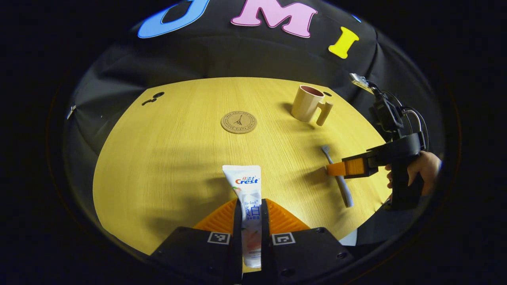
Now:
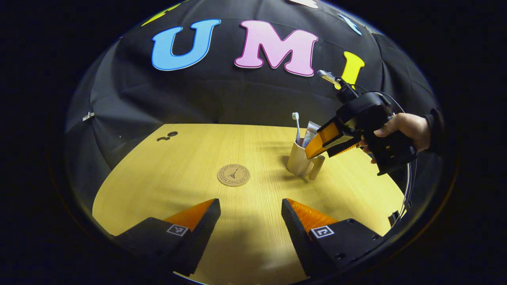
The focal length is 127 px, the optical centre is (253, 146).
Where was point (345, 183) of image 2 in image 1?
[343, 134]
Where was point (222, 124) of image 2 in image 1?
[212, 79]
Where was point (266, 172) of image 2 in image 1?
[271, 117]
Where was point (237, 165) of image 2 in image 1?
[240, 111]
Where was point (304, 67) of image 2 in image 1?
[302, 29]
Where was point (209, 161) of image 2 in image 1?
[208, 113]
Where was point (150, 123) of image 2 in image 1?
[132, 92]
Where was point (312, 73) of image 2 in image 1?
[308, 36]
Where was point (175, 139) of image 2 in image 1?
[163, 99]
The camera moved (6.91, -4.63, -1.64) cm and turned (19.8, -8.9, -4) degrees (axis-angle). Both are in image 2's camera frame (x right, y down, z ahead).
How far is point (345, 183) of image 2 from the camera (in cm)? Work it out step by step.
Match in image 1: (343, 134)
Lens distortion: too large to triangulate
Estimated depth ~ 31.9 cm
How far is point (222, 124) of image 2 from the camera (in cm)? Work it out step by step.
Match in image 1: (212, 79)
Lens distortion: too large to triangulate
Estimated depth ~ 62.3 cm
